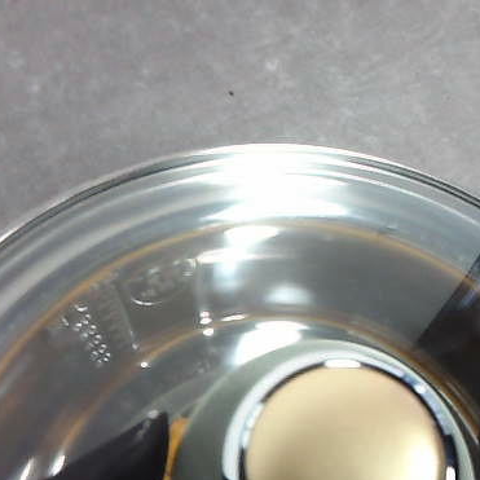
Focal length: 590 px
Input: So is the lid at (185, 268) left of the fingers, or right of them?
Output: Left
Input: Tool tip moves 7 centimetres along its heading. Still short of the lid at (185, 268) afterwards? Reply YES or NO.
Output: YES
